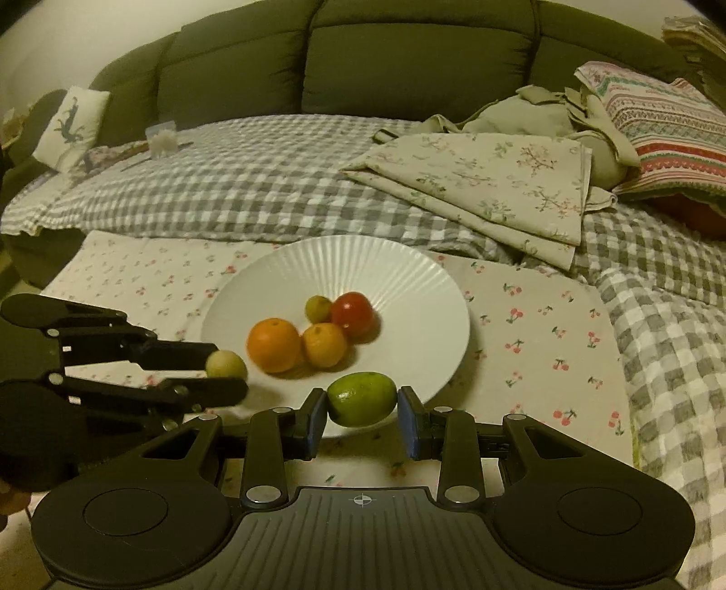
Q: Looking at this photo, is the small green-yellow fruit seen at 316,307 or the green fruit seen at 361,398 farther from where the picture was taken?
A. the green fruit B. the small green-yellow fruit
A: B
Q: Relative to the camera, is the cherry-print cloth seen at 536,318 nearer than the pale yellow-green fruit seen at 225,364?
A. Yes B. No
A: B
Q: the surface at 437,47 or the red tomato seen at 352,315 nearer to camera
A. the surface at 437,47 B. the red tomato seen at 352,315
A: B
Q: i need the depth for the grey checked bedspread seen at 253,182
A. 30 cm B. 42 cm
A: B
